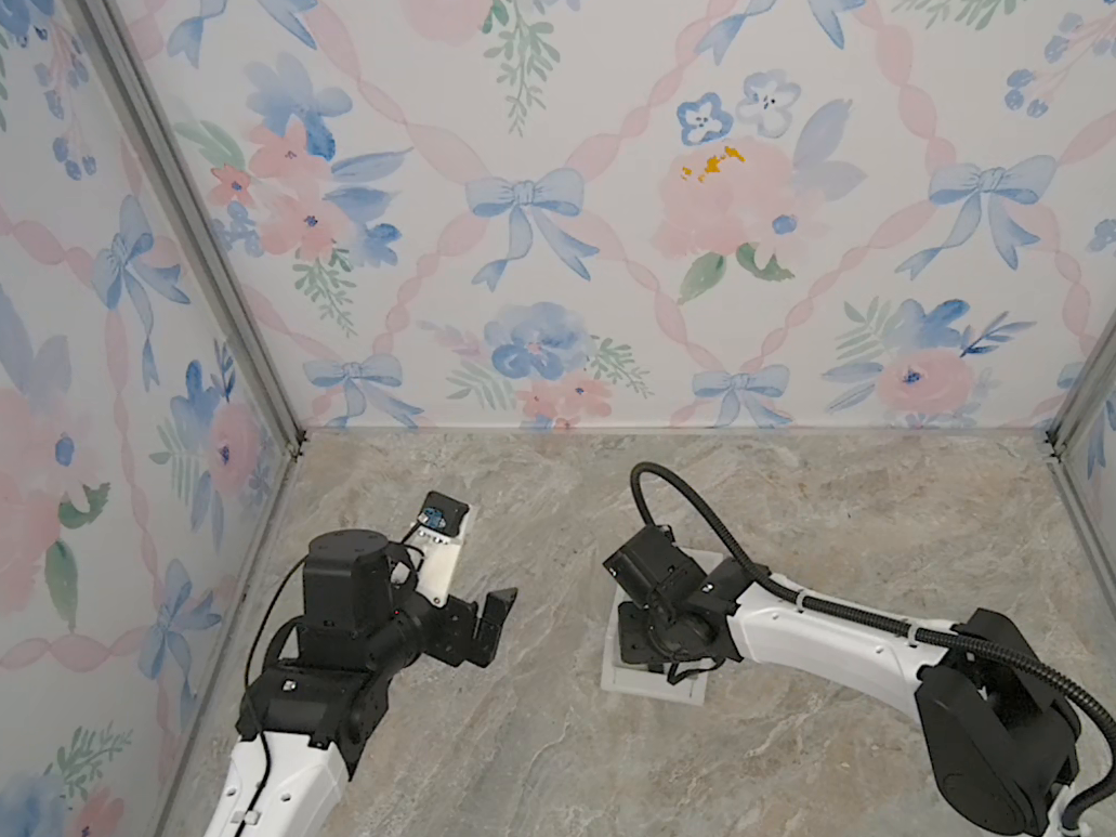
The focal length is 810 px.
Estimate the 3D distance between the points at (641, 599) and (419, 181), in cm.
57.6
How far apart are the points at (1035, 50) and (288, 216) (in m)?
0.860
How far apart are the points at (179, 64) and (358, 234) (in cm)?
24.1
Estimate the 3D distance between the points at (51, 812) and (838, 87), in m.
1.071
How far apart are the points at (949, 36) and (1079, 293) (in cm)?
40.6
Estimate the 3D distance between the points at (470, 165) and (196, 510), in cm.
54.6
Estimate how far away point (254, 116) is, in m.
0.894
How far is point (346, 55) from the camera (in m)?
0.850
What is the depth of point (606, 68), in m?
0.868
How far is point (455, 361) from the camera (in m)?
1.165
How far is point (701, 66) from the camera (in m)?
0.865
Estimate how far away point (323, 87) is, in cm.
87.1
